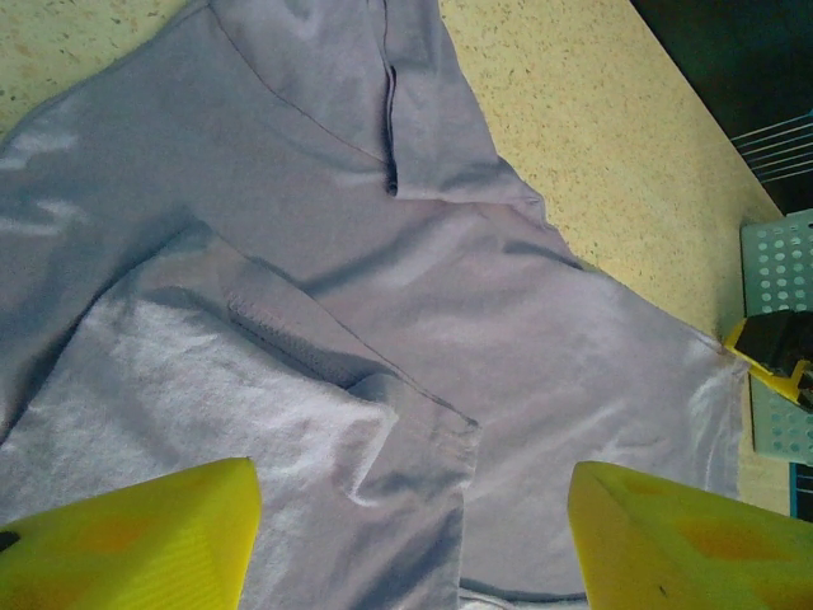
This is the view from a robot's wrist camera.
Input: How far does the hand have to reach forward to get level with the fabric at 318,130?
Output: 168 millimetres forward.
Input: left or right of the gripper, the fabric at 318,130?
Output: The answer is left.
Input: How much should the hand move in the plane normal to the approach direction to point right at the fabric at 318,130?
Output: You'd move 45 millimetres left and 41 millimetres up.
